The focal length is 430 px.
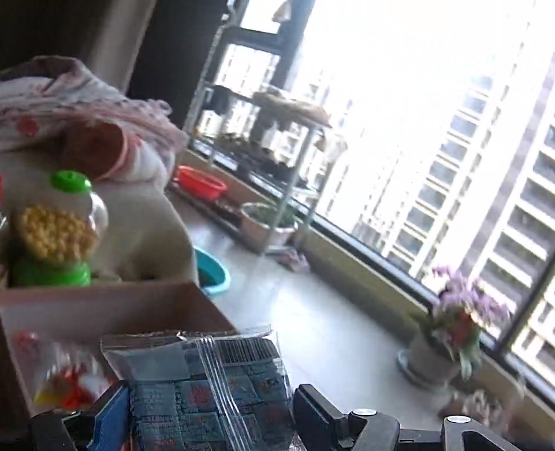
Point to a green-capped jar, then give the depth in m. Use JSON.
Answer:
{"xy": [56, 235], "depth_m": 0.345}

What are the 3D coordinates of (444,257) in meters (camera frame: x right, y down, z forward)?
(0.961, 0.155, 2.346)

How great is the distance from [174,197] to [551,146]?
2.323 meters

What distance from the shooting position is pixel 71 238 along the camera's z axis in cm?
35.4

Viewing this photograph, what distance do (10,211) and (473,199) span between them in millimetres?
2363

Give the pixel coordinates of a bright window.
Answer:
[469, 137]

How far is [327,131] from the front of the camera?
91.75 inches

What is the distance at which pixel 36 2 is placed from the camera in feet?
2.963

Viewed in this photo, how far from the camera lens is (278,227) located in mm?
2459

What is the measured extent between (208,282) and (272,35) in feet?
6.560

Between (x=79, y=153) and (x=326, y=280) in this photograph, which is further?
(x=326, y=280)

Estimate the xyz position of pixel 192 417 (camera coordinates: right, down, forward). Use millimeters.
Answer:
(-27, 62, 128)

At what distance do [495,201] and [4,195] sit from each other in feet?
7.749

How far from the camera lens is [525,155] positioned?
206.4cm

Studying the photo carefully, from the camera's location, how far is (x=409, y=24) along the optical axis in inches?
94.69

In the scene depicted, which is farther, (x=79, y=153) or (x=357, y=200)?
(x=357, y=200)

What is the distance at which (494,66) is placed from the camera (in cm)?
213.0

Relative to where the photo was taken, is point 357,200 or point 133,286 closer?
point 133,286

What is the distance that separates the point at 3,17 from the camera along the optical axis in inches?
33.85
